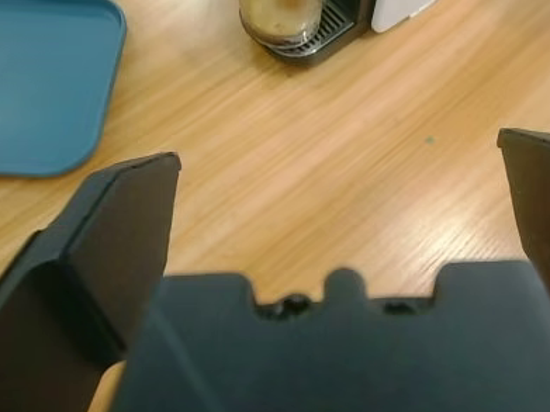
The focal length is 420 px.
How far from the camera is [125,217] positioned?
3.93 inches

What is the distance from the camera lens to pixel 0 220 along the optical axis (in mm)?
334

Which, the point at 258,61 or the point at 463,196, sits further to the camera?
the point at 258,61

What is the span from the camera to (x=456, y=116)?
1.130 feet

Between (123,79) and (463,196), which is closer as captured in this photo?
(463,196)

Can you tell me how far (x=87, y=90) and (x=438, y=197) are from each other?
29.8 cm

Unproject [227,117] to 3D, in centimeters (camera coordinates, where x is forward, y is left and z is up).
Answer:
(35.3, 3.9, 7.4)

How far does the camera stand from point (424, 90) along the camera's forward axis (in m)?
0.354

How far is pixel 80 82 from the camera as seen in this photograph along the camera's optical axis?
1.198ft

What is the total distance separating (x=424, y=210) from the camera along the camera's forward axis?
32.0cm

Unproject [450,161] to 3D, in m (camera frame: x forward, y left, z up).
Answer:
(0.332, -0.147, 0.037)

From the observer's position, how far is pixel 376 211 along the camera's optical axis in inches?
12.70

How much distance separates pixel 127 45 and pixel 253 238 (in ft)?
0.673

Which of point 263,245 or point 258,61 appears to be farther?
point 258,61

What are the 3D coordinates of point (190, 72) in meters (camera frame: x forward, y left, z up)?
(0.367, 0.071, 0.115)

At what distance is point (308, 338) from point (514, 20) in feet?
1.447

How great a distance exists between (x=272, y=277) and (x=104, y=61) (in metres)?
0.231

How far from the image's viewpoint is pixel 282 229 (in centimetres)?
32.2

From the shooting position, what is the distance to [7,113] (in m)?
0.358

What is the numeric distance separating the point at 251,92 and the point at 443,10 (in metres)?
0.207

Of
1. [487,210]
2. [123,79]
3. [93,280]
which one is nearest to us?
[93,280]

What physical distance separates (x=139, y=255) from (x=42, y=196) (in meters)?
0.273

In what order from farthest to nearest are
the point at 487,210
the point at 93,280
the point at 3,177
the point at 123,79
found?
the point at 123,79
the point at 3,177
the point at 487,210
the point at 93,280
